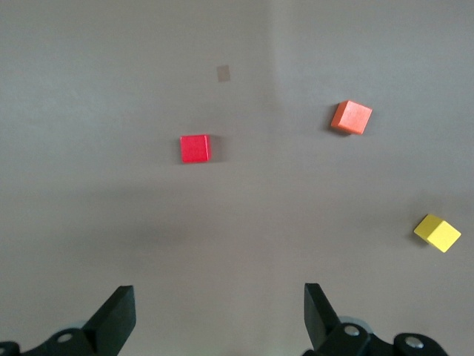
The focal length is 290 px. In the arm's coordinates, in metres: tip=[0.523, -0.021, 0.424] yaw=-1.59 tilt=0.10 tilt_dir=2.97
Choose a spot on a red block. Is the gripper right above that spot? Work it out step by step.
Red block: at (195, 146)
Where the gripper would land: (237, 172)
Offset right in the picture ≈ -0.077 m
Offset up in the picture ≈ 0.058 m
Picture right, in the arm's axes = (cos(yaw), sin(yaw)) = (cos(-1.59), sin(-1.59)) = (-0.019, -1.000)
Picture up, in the arm's axes = (-sin(yaw), cos(yaw)) = (1.000, -0.019)
Move = offset right × picture right + offset up × picture up = -0.077 × (-0.019, -1.000) + 0.058 × (1.000, -0.019) = (0.059, 0.076) m
New position = tip + move = (0.523, -0.021) + (0.059, 0.076) = (0.582, 0.055) m
Length of the move = √(0.059² + 0.076²) = 0.096 m
Lined up (within 0.02 m)? 0.096 ≥ 0.02, so no
